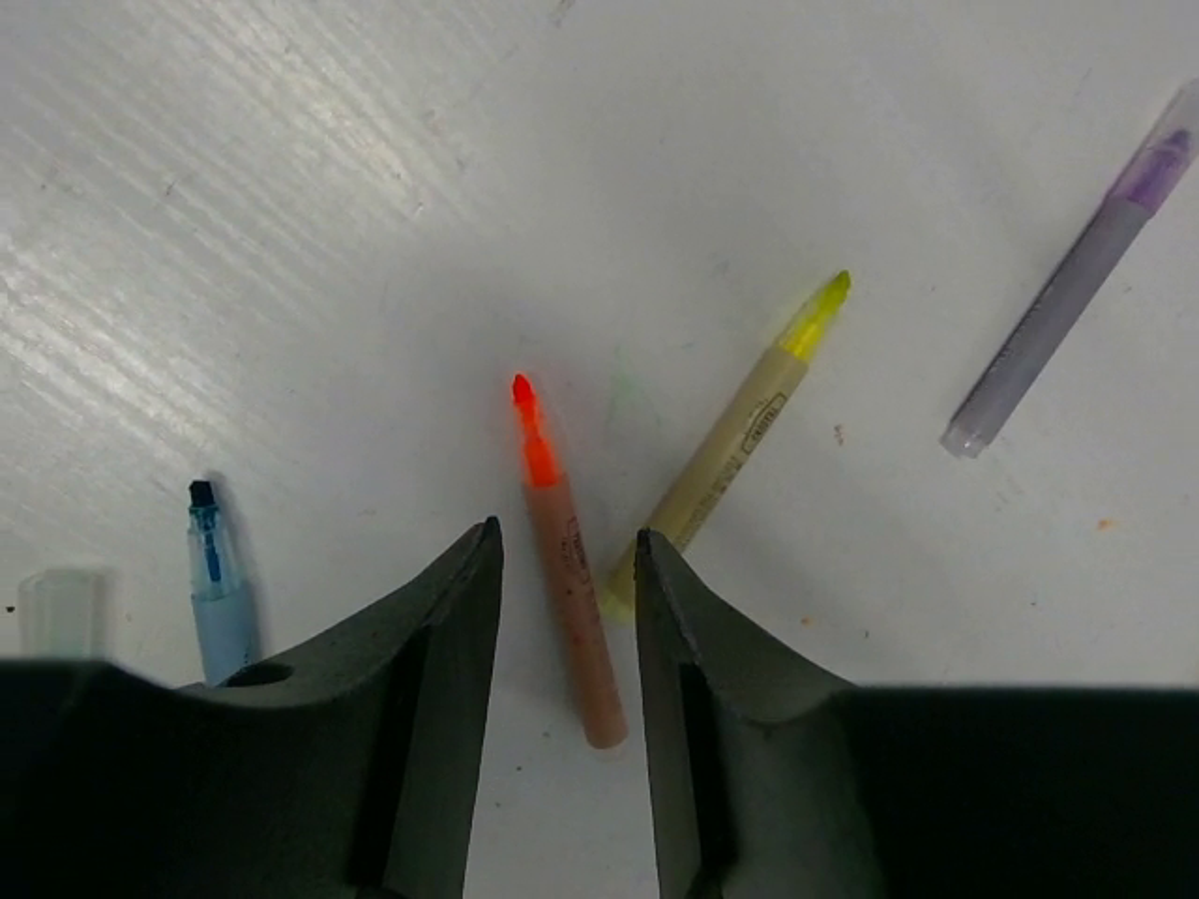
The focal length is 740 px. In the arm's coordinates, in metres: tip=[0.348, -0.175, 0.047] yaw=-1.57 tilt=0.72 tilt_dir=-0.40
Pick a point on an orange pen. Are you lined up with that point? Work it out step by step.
Orange pen: pixel (564, 560)
Where the gripper would land if it went straight down: (531, 498)
Offset right in the image ~ 0.009 m
Offset up in the image ~ -0.017 m
Image right, in the arm's axes = (cos(yaw), sin(yaw)) = (cos(-1.57), sin(-1.57)) = (0.001, -1.000)
Image up, in the arm's axes = (-sin(yaw), cos(yaw)) = (1.000, 0.001)
Move = offset right * image right + offset up * image up = 0.009 * (0.001, -1.000) + (-0.017) * (1.000, 0.001) = (-0.017, -0.009) m
Target = tip + move = (0.348, -0.175) + (-0.017, -0.009) = (0.331, -0.184) m
Distance to move = sqrt((-0.017)**2 + (-0.009)**2) = 0.019 m
Lined up (within 0.02 m)? 0.019 < 0.02, so yes
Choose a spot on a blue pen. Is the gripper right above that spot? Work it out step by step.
Blue pen: pixel (210, 585)
Where the gripper would land if it went straight down: (531, 498)
Offset right in the image ~ -0.073 m
Offset up in the image ~ -0.015 m
Image right, in the arm's axes = (cos(yaw), sin(yaw)) = (cos(-1.57), sin(-1.57)) = (0.001, -1.000)
Image up, in the arm's axes = (-sin(yaw), cos(yaw)) = (1.000, 0.001)
Move = offset right * image right + offset up * image up = -0.073 * (0.001, -1.000) + (-0.015) * (1.000, 0.001) = (-0.015, 0.073) m
Target = tip + move = (0.348, -0.175) + (-0.015, 0.073) = (0.333, -0.102) m
Distance to move = sqrt((-0.015)**2 + 0.073**2) = 0.075 m
Lined up (within 0.02 m)? 0.075 >= 0.02, so no
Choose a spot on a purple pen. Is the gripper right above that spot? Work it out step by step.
Purple pen: pixel (1068, 317)
Where the gripper would land if it went straight down: (531, 498)
Offset right in the image ~ 0.160 m
Offset up in the image ~ 0.044 m
Image right, in the arm's axes = (cos(yaw), sin(yaw)) = (cos(-1.57), sin(-1.57)) = (0.001, -1.000)
Image up, in the arm's axes = (-sin(yaw), cos(yaw)) = (1.000, 0.001)
Move = offset right * image right + offset up * image up = 0.160 * (0.001, -1.000) + 0.044 * (1.000, 0.001) = (0.044, -0.160) m
Target = tip + move = (0.348, -0.175) + (0.044, -0.160) = (0.392, -0.335) m
Distance to move = sqrt(0.044**2 + (-0.160)**2) = 0.166 m
Lined up (within 0.02 m)? 0.166 >= 0.02, so no
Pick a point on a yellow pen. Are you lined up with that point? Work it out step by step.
Yellow pen: pixel (729, 450)
Where the gripper would land if it went straight down: (531, 498)
Offset right in the image ~ 0.052 m
Offset up in the image ~ 0.010 m
Image right, in the arm's axes = (cos(yaw), sin(yaw)) = (cos(-1.57), sin(-1.57)) = (0.001, -1.000)
Image up, in the arm's axes = (-sin(yaw), cos(yaw)) = (1.000, 0.001)
Move = offset right * image right + offset up * image up = 0.052 * (0.001, -1.000) + 0.010 * (1.000, 0.001) = (0.010, -0.052) m
Target = tip + move = (0.348, -0.175) + (0.010, -0.052) = (0.358, -0.227) m
Distance to move = sqrt(0.010**2 + (-0.052)**2) = 0.053 m
Lined up (within 0.02 m)? 0.053 >= 0.02, so no
